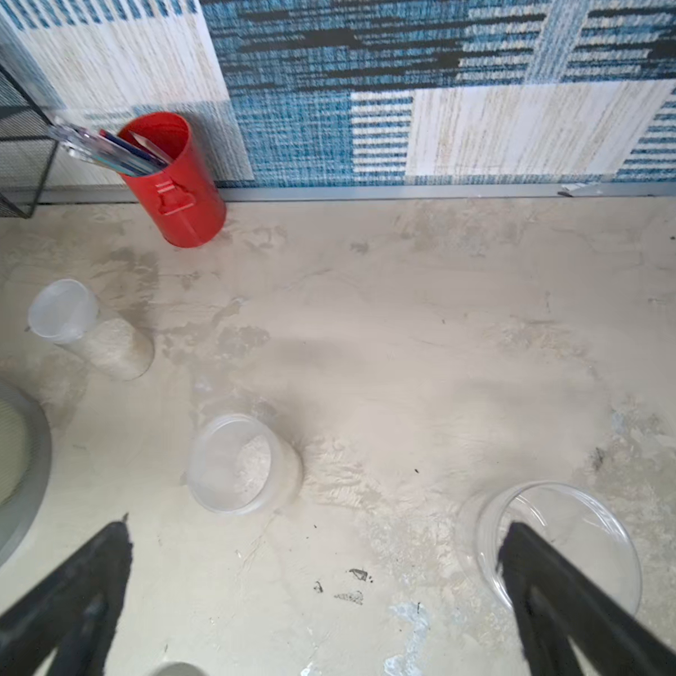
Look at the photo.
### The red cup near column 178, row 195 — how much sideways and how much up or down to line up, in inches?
6.3 inches to the left / 1.1 inches up

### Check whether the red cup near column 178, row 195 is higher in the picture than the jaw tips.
yes

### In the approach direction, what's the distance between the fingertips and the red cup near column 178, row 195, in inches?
15.2 inches

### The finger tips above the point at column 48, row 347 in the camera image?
no

